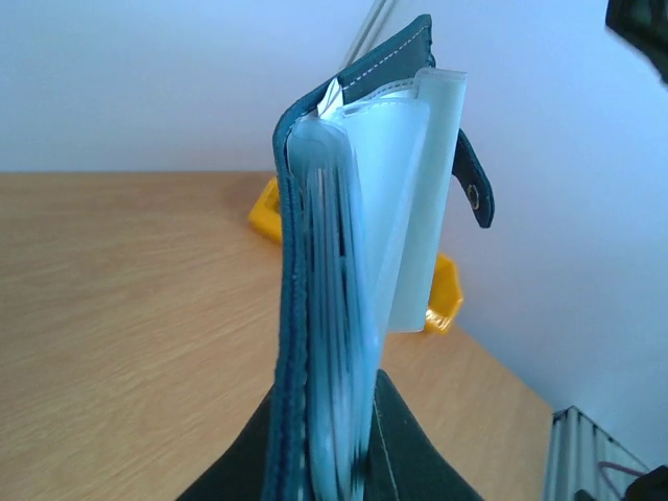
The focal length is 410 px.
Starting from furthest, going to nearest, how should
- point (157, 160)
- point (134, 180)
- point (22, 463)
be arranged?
point (157, 160)
point (134, 180)
point (22, 463)

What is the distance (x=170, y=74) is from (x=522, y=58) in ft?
1.851

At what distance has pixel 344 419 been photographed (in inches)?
2.61

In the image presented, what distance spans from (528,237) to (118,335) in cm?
65.6

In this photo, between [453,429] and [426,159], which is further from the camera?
[453,429]

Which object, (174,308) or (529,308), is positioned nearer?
(174,308)

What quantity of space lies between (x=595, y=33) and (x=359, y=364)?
775 mm

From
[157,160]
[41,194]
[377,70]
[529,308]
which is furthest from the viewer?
[529,308]

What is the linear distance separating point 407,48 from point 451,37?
2.333ft

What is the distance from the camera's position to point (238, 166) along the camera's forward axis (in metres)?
0.799

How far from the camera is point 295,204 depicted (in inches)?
3.05

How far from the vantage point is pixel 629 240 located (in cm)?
65.0

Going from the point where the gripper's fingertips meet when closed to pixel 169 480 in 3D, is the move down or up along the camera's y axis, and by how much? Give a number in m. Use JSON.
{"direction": "down", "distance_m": 0.145}

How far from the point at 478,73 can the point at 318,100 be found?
2.408 ft

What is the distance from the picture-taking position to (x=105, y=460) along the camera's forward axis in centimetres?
29.8

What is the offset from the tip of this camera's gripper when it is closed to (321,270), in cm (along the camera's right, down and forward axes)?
(-0.2, -3.0, -2.3)

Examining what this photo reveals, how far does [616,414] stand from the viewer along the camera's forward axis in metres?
0.699

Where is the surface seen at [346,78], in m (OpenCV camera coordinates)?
(0.004, -0.043, 0.104)

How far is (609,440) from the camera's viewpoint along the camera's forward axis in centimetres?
69.7

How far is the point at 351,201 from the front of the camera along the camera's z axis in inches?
3.09

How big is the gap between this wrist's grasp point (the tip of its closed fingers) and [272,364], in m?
0.378

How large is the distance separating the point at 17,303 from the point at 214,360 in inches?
7.17

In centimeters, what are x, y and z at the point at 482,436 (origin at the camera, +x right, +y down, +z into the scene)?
(20.2, 25.2, 53.9)

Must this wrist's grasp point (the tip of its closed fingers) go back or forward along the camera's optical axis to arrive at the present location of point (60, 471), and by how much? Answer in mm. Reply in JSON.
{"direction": "forward", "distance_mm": 185}

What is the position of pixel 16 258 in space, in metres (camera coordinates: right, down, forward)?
(-0.306, 0.011, 0.393)

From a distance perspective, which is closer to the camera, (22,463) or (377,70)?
(377,70)

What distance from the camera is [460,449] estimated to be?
0.499m
